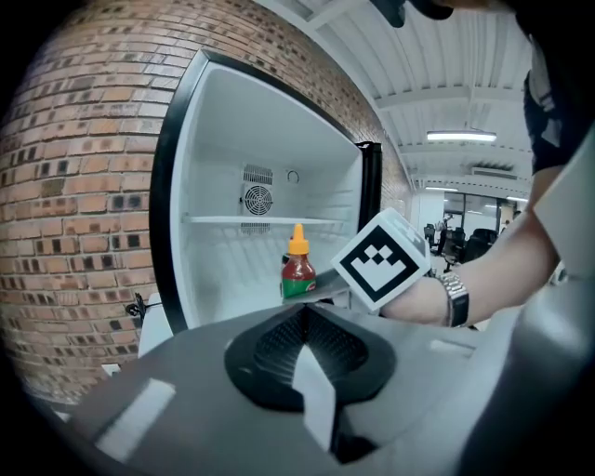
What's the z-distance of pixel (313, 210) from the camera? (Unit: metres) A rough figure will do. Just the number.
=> 0.45
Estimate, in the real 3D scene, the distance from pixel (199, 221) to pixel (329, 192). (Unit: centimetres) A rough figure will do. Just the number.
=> 35
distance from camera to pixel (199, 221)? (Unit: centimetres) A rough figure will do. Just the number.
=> 15
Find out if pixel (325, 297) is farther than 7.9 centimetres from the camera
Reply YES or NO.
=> YES.
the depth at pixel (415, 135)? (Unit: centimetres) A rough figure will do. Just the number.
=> 203
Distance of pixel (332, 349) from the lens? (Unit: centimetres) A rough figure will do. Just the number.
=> 7
